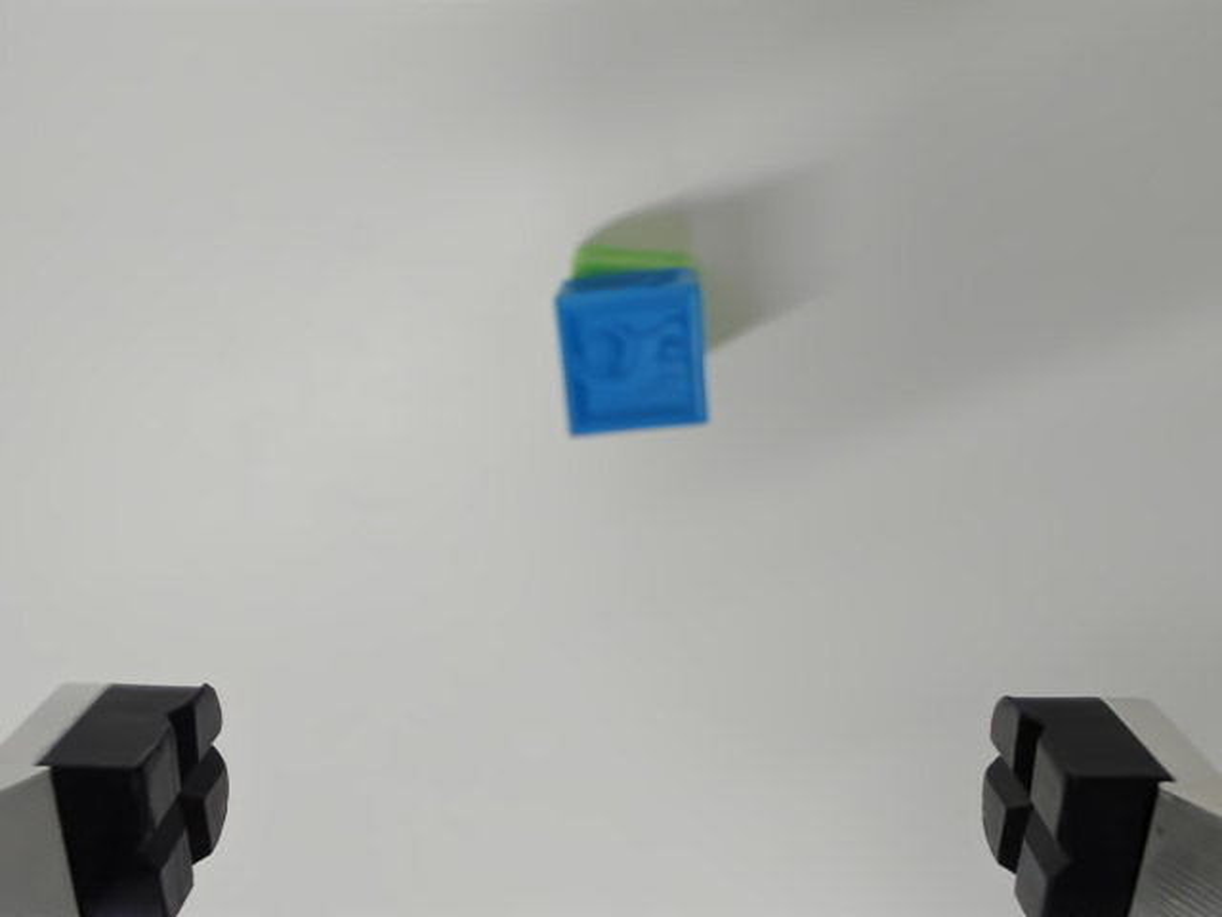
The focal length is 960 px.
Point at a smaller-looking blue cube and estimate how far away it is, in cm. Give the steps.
Position in the image: (631, 325)
Opposite edges: (626, 274), (640, 427)
Apparent span = √((640 − 626)² + (427 − 274)²) = 154 px
Actual span ≈ 6.0 cm
Depth = focal length × actual span / apparent span = 960 × 6.0 / 154 = 37.4 cm
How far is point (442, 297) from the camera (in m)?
0.456
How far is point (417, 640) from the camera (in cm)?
50.9
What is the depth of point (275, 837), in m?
0.546
